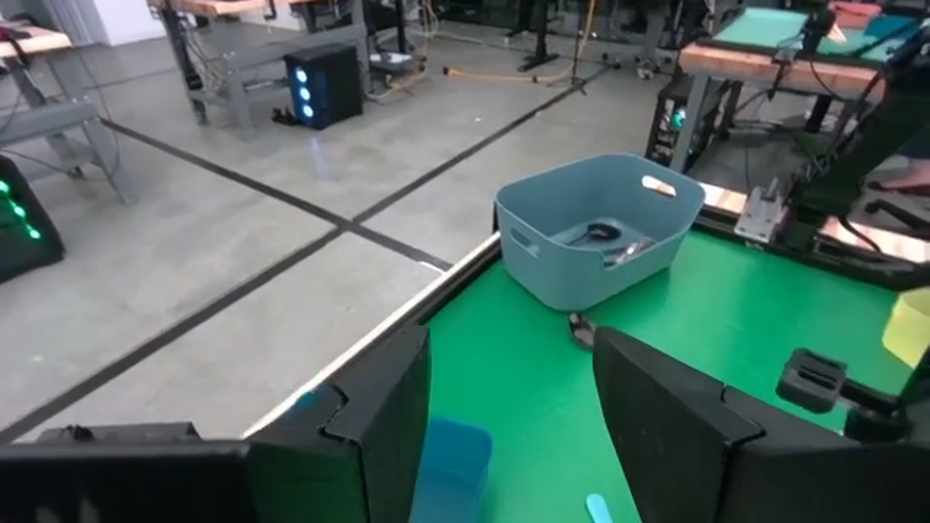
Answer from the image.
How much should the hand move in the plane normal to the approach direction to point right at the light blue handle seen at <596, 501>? Right by 10.1 centimetres; down by 28.3 centimetres
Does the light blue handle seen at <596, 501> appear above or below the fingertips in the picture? Below
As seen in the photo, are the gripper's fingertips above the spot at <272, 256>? No
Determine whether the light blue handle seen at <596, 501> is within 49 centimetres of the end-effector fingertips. Yes
